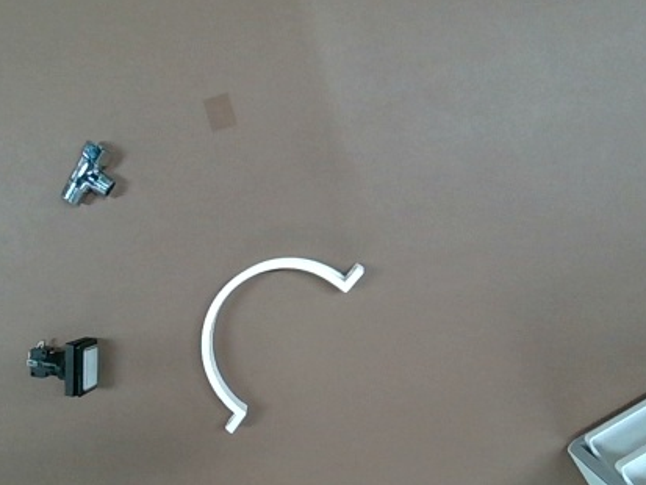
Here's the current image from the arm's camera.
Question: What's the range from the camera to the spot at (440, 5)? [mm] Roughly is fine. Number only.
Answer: 563

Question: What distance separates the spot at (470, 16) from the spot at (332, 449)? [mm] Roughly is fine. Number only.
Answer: 421

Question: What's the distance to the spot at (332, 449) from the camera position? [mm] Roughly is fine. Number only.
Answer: 577

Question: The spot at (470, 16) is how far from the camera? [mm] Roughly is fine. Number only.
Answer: 565

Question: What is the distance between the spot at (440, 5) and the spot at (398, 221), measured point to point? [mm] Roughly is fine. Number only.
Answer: 194

